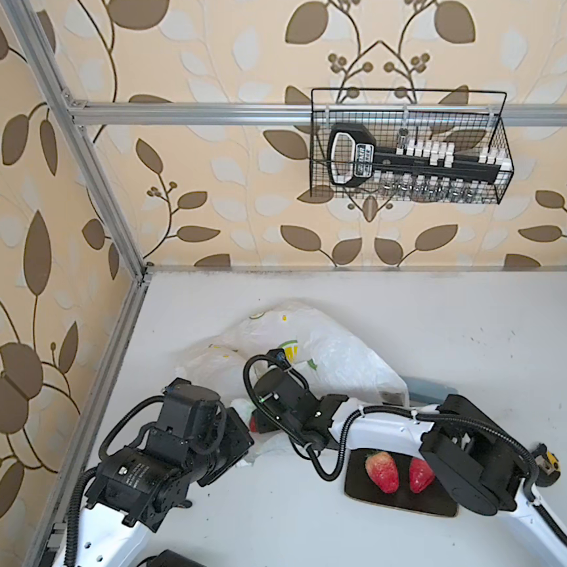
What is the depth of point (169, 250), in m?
1.231
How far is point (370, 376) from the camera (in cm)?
89.3
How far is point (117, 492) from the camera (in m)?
0.495
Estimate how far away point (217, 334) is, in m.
1.086
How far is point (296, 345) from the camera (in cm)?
99.2
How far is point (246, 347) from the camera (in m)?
1.013
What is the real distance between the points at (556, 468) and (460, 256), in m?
0.567
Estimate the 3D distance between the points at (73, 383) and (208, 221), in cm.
46.2
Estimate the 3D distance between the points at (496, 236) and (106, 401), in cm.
96.6
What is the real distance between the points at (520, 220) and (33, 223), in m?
1.014
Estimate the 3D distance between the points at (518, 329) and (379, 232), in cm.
39.6
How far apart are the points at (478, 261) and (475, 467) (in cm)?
77.3
